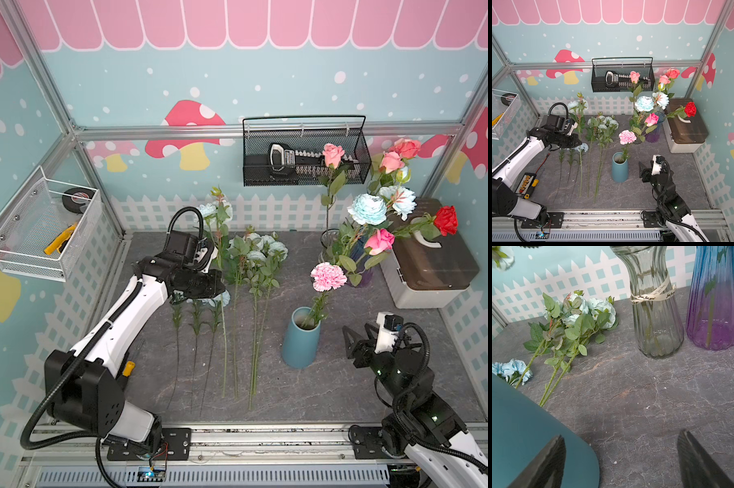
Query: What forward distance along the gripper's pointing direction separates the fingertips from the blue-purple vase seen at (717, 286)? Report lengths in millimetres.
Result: 223 mm
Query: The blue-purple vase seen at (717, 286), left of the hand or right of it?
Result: right
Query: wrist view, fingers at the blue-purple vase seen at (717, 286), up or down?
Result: up
